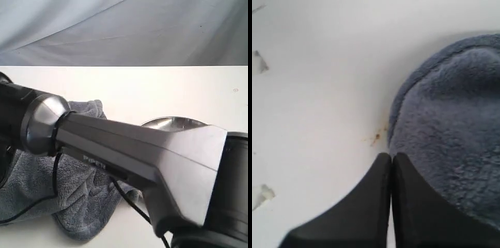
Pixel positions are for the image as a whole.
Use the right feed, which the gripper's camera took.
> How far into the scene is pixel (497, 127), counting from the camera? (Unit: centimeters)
13.1 cm
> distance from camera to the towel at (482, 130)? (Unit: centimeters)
13.3 cm
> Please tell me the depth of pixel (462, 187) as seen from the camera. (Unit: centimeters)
12.3 cm
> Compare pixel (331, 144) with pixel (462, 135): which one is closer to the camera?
Pixel (462, 135)
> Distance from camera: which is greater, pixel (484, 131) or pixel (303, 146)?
Pixel (303, 146)
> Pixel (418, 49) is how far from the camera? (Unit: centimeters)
19.9 cm
